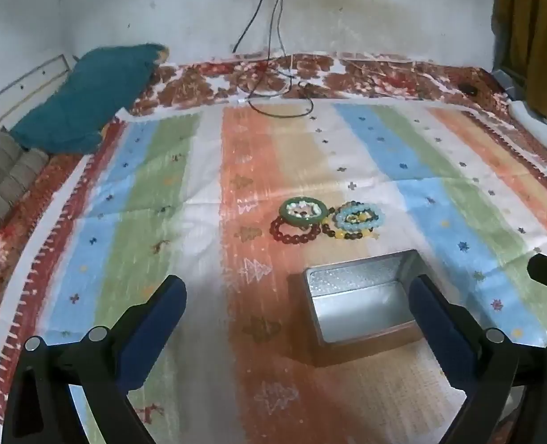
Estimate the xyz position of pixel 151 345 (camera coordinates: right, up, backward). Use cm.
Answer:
(-4.2, -4.3, -8.1)

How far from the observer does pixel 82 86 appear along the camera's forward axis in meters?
0.622

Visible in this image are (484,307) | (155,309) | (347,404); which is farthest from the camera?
(484,307)

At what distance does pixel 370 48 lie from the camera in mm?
936

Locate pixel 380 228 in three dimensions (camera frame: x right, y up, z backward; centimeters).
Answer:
(16.5, -1.2, -40.3)

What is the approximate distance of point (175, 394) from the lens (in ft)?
0.757

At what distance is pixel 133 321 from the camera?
3.08 inches

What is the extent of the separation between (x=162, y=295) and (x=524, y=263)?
52.1 centimetres

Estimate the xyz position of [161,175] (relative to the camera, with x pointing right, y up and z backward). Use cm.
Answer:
(-22.4, 9.0, -50.7)

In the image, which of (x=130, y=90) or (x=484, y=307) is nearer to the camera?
(x=484, y=307)

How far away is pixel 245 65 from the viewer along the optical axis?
91.3cm

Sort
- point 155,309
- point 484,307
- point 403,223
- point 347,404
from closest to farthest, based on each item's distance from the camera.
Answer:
point 155,309 < point 347,404 < point 484,307 < point 403,223

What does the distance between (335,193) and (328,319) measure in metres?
0.235

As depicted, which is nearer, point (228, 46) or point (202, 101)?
point (202, 101)

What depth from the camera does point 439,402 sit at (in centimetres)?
20.5

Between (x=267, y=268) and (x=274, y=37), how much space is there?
0.954 m

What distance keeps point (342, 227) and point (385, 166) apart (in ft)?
0.678

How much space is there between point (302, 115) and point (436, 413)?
27.26 inches

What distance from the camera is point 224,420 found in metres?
0.214

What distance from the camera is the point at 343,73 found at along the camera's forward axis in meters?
0.880

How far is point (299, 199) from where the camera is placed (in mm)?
452

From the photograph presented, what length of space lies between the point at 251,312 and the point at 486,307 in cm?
31.9
